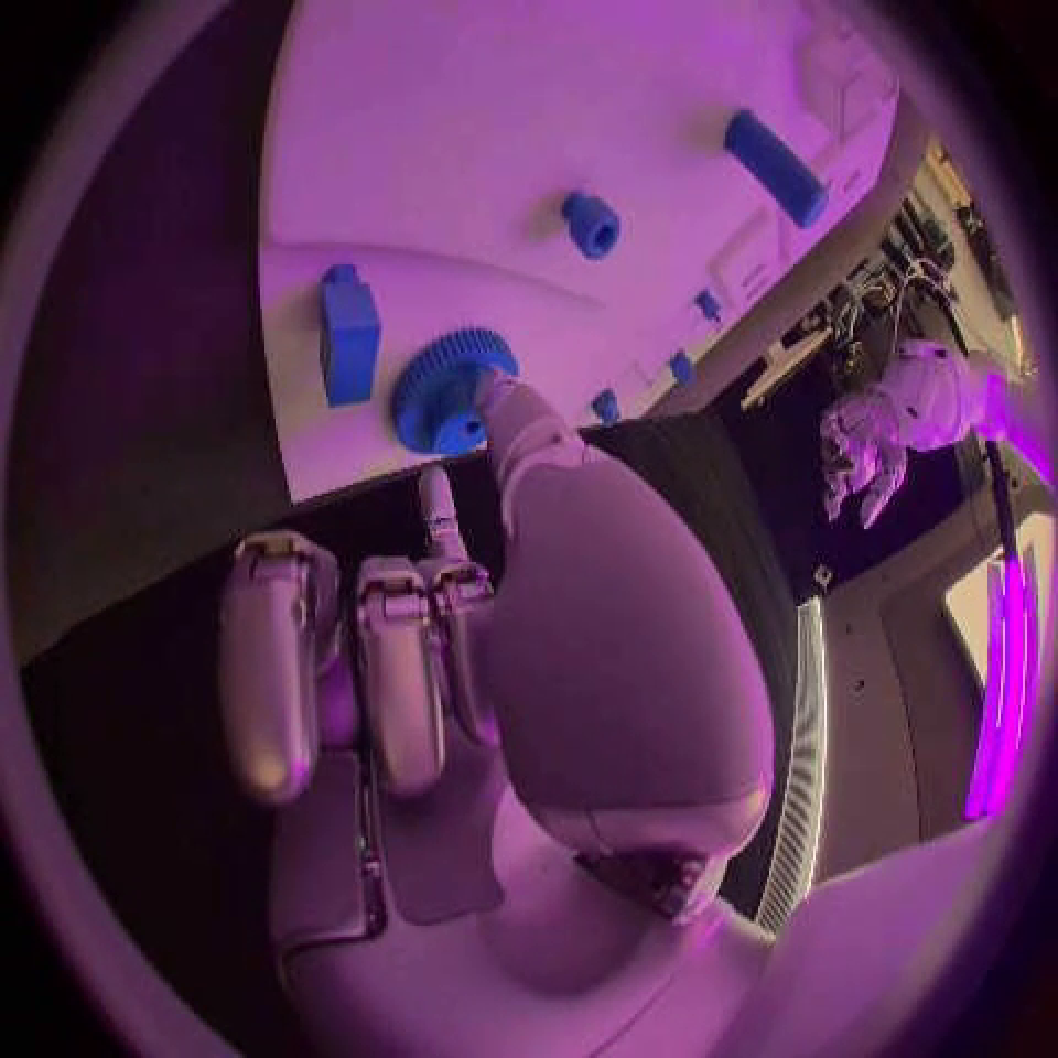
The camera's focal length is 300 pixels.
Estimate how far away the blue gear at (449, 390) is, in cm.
11.5
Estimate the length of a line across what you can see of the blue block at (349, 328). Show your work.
Physical size ≈ 3.2 cm
Endpoints: (347, 265), (352, 403)
Size in pixels = √((352 - 347)² + (403 - 265)²) = 138 px
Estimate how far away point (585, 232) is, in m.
0.06
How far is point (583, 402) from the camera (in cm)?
22.9
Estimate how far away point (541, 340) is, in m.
0.14
